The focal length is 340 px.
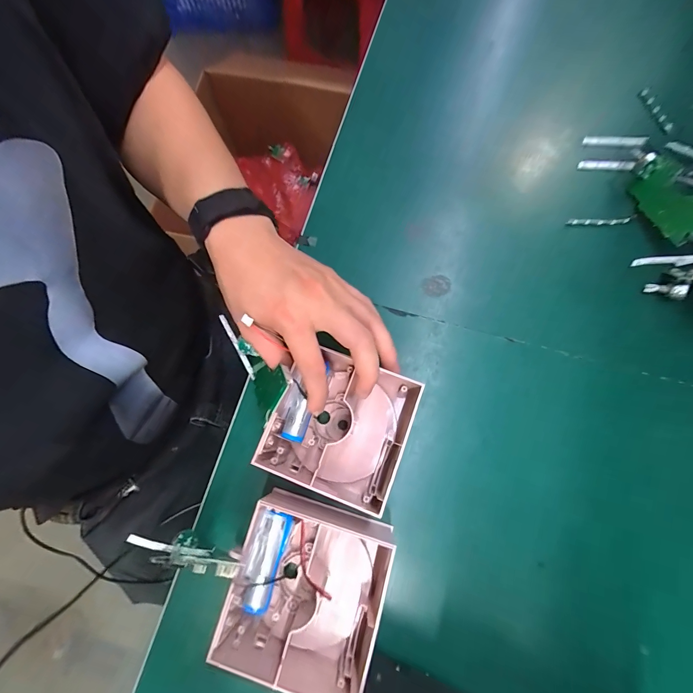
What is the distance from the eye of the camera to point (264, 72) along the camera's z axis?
1.097m

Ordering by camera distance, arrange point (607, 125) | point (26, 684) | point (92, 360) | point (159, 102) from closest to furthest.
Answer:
point (92, 360)
point (159, 102)
point (607, 125)
point (26, 684)

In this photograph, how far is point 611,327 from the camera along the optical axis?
30.8 cm

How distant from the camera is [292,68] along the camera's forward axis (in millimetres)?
1009

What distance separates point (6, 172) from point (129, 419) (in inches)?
8.81

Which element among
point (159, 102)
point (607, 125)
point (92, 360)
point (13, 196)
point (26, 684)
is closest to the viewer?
point (13, 196)

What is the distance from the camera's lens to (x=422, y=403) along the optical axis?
0.970 feet

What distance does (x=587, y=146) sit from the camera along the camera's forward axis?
1.165 feet

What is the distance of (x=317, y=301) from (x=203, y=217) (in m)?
0.109

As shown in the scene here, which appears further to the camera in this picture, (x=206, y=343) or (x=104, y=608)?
(x=104, y=608)

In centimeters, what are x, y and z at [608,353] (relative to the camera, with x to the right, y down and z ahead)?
(23.1, 0.6, 30.4)

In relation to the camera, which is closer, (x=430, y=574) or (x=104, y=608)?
(x=430, y=574)

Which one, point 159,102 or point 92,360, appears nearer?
point 92,360

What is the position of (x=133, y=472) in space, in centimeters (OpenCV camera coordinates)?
(-25.1, 14.8, 40.6)

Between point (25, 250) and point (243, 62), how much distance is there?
136.7 cm

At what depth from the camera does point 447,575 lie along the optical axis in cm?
27.9

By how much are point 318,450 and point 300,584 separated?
98 mm

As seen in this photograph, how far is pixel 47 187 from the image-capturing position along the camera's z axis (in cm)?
18.9

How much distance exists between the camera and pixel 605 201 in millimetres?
340

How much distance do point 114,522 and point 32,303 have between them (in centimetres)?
33.3

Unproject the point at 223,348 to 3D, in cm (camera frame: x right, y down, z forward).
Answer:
(-16.1, 0.2, 45.0)

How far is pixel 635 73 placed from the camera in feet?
1.110

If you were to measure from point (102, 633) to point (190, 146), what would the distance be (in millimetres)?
1215
